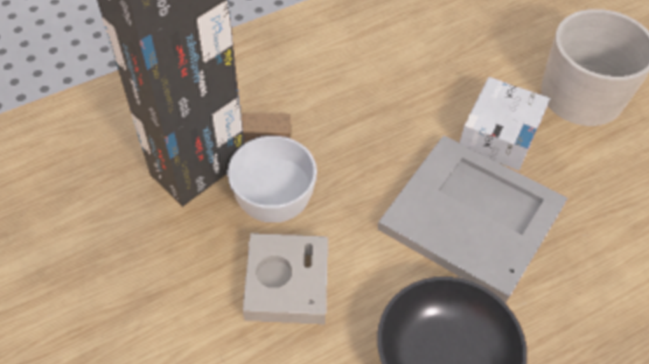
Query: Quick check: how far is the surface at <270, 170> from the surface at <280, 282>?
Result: 4.3 in.
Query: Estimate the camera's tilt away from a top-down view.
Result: 35°.
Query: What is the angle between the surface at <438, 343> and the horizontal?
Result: 0°.
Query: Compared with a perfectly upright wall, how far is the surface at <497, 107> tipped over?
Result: 90°.
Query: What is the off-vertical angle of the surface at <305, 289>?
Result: 90°.
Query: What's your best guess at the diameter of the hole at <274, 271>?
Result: 1.1 in.
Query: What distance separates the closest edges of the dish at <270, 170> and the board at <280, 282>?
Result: 0.7 in.
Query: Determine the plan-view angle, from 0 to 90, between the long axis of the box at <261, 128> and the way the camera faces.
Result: 88°.
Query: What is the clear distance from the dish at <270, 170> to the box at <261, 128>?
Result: 0.8 in.
